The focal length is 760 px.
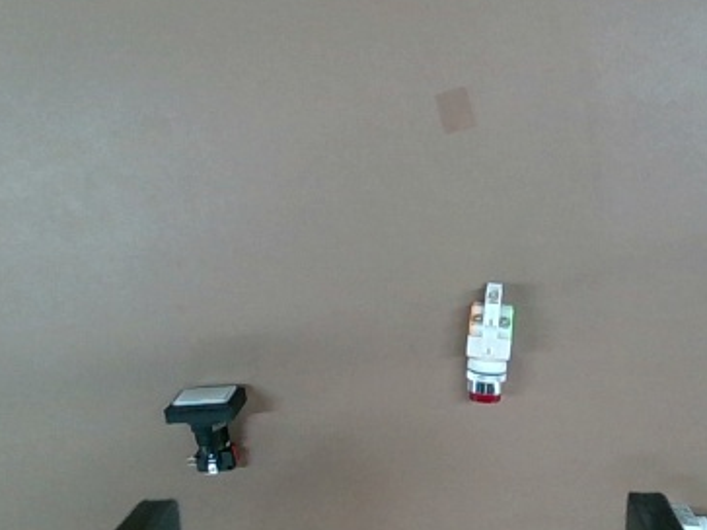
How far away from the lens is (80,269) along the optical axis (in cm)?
60.1

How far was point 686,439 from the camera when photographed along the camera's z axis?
52.7cm

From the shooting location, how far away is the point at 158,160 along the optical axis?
22.83 inches

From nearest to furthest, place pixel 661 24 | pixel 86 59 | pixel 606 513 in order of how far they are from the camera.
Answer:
pixel 661 24 < pixel 606 513 < pixel 86 59

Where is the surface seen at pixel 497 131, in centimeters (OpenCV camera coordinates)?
(10.4, -9.6, 53.0)

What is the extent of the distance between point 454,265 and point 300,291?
116 millimetres

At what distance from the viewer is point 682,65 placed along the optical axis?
500 millimetres

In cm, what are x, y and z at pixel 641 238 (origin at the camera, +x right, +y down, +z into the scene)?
(20.6, -1.9, 51.9)

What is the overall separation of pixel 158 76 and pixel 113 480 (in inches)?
12.15

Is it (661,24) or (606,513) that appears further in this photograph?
(606,513)

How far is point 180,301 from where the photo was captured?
589 mm

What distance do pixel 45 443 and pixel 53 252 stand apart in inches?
5.83

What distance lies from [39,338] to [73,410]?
0.199 feet

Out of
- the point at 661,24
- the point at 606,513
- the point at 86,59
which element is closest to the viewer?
the point at 661,24

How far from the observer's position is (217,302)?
58.4 centimetres

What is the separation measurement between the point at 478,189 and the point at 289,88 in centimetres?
15.6

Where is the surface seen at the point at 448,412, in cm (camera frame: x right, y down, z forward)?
(7.2, 10.8, 55.9)

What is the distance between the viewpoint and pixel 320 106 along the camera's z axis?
552 mm

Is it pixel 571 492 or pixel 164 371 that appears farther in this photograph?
pixel 164 371

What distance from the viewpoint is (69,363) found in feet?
2.005

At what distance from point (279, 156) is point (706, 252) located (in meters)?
0.316

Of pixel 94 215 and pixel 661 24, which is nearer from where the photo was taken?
pixel 661 24

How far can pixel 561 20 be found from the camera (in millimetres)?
513
